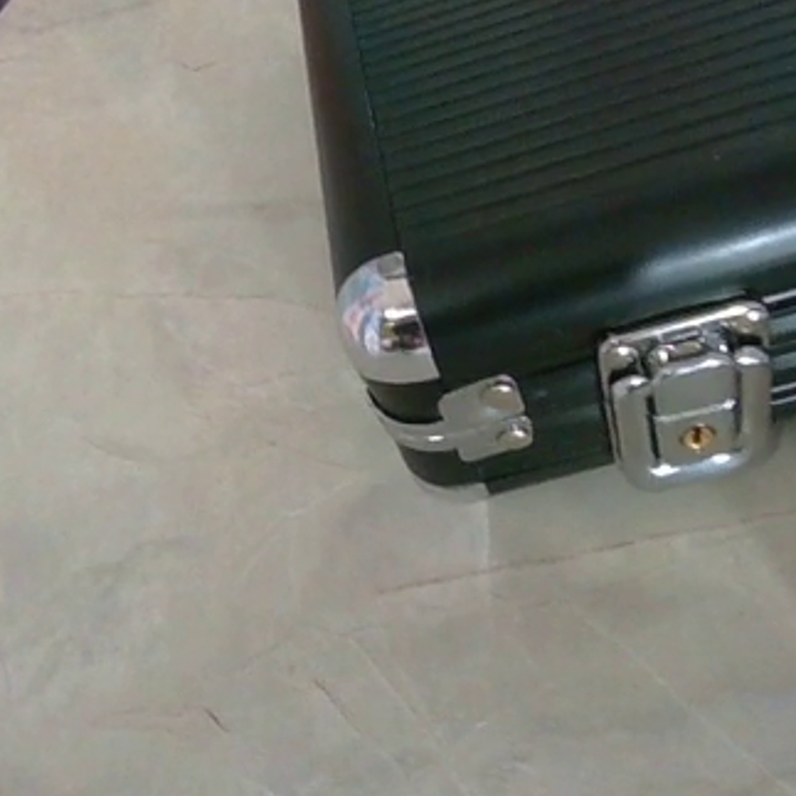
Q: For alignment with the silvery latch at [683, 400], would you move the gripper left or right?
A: right
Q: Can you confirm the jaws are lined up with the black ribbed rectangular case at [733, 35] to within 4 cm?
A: No
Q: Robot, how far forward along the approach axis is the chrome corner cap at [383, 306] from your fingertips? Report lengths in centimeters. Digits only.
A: 7.1
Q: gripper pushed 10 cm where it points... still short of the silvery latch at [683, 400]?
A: No
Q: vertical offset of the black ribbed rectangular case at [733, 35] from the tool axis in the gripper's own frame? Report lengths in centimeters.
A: 4.2 up
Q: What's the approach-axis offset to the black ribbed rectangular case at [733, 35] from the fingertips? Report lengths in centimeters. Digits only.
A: 10.1
